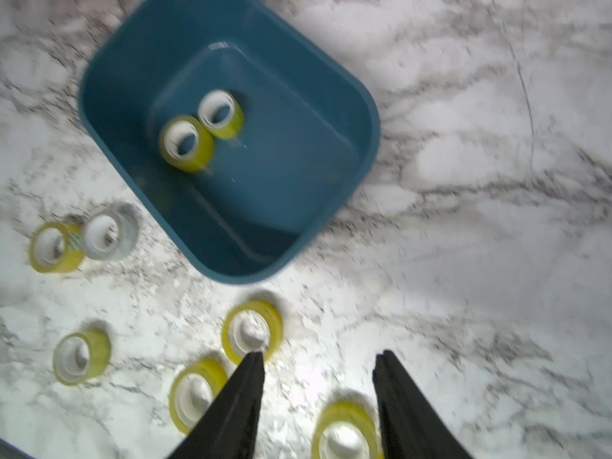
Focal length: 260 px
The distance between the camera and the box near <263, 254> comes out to 24 cm.
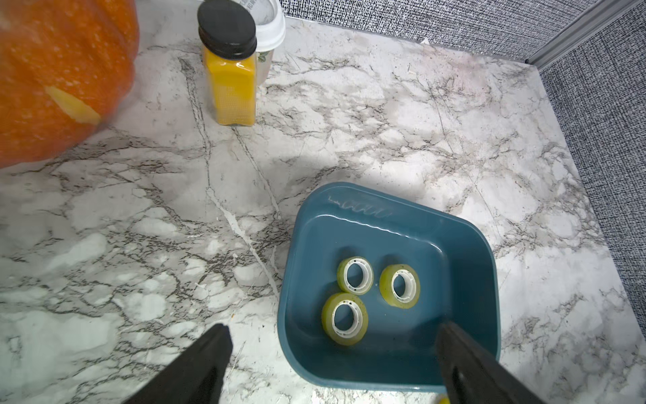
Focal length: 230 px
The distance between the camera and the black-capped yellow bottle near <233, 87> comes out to 20 cm.
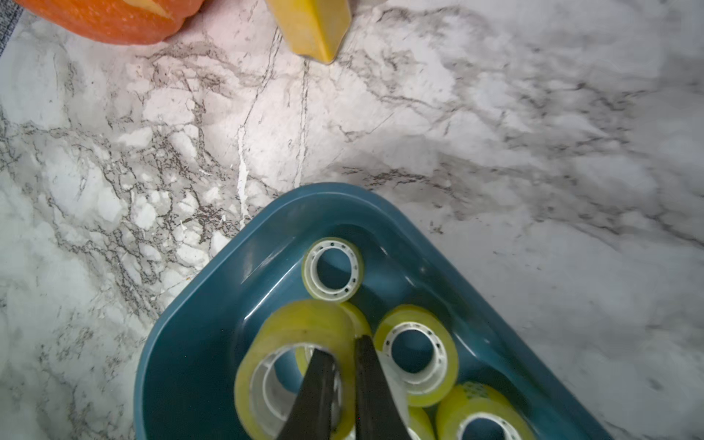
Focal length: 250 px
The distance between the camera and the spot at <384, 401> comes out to 7 cm.
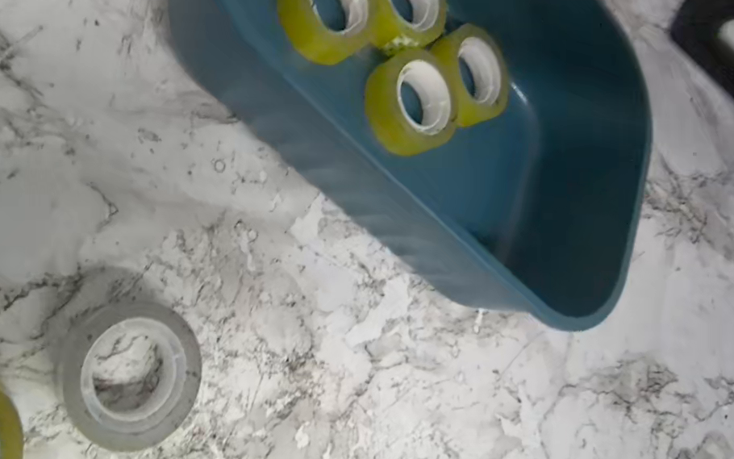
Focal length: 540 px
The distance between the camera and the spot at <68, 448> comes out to 17 cm.
